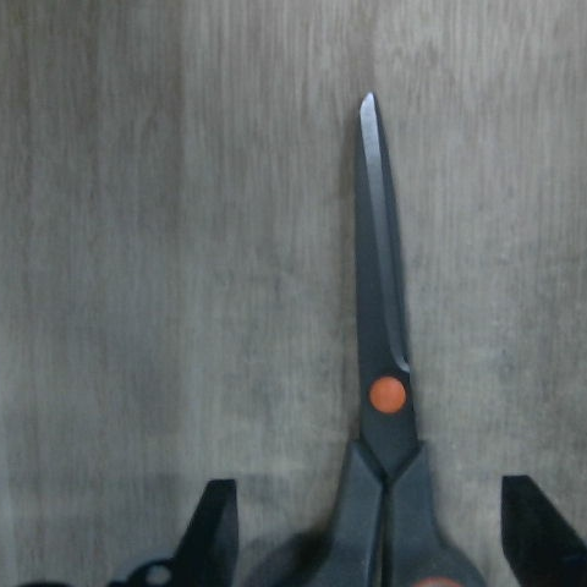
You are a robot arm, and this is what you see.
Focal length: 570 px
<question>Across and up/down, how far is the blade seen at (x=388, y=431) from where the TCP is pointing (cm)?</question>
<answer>0.6 cm to the right and 1.9 cm up</answer>
